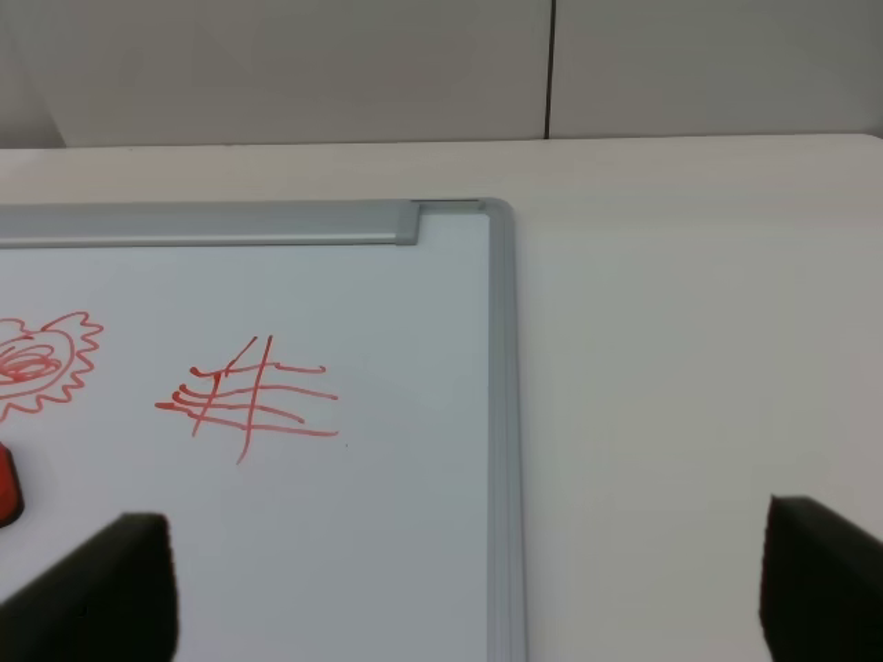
### Tell me whether the grid near x=250, y=400 sits left of the fingers.
Yes

### Is the grid near x=250, y=400 beyond where the jaws end up after a 0.2m advance along their pointing direction?
Yes

### need to line the fingers up with the eraser near x=7, y=488, which way, left or right?
Left

